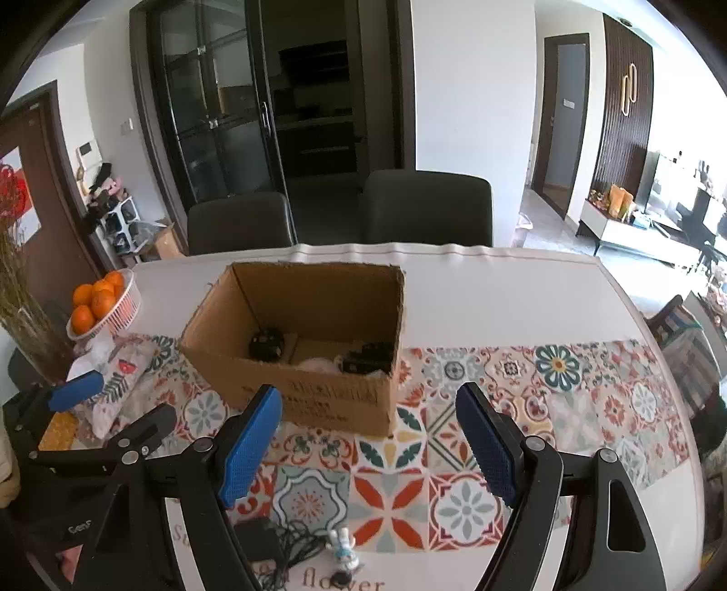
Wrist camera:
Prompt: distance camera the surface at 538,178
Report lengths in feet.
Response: 9.1 feet

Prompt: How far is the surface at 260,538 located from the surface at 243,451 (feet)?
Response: 0.8 feet

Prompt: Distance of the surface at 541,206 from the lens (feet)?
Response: 8.3 feet

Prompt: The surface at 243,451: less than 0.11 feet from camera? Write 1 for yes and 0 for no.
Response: 0

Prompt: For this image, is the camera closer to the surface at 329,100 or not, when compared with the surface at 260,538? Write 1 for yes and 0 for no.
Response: 0

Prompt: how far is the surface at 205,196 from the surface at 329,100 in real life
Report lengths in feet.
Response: 6.6 feet

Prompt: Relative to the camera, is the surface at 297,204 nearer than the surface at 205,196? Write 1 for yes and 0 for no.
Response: 0

